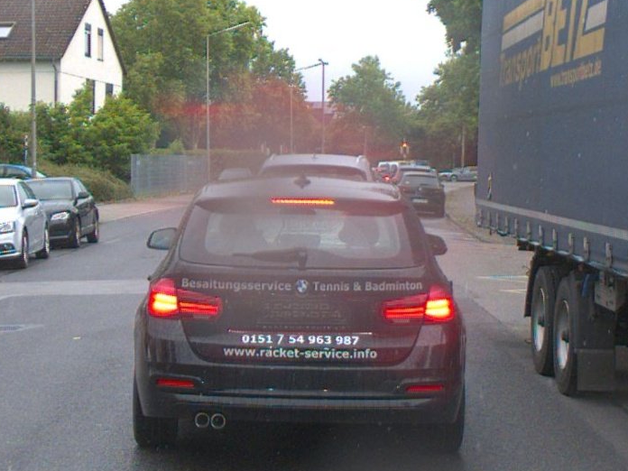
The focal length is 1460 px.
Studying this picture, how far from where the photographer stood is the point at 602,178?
29.4 ft

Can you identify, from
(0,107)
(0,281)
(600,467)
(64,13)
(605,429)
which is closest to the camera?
(600,467)

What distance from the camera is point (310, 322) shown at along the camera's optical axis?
7061mm

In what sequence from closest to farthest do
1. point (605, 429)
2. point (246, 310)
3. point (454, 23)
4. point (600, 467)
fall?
point (246, 310)
point (600, 467)
point (605, 429)
point (454, 23)

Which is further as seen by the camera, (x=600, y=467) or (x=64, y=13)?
(x=64, y=13)

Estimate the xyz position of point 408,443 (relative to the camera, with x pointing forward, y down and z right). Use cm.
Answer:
(711, 95, 45)

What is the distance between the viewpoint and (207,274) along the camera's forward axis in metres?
7.11

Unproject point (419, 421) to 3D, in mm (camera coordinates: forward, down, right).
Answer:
(7094, 853, 505)

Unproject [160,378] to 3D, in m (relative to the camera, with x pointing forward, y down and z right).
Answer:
(7.07, 0.66, -0.74)

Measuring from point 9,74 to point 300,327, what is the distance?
210 ft

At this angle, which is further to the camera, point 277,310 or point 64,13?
point 64,13

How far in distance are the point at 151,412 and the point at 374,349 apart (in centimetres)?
111

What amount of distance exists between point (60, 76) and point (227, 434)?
63.3 metres

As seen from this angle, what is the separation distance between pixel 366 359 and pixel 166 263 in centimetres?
107

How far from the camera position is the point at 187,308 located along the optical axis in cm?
707

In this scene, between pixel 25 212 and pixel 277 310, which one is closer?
pixel 277 310

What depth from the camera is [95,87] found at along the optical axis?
75313 millimetres

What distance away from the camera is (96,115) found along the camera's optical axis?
7511cm

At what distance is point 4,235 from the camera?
22762 millimetres

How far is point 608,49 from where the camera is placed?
29.4 ft

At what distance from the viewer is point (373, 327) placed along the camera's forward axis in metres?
7.08

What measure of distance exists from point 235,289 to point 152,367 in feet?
1.76

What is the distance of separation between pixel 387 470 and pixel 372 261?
960 millimetres
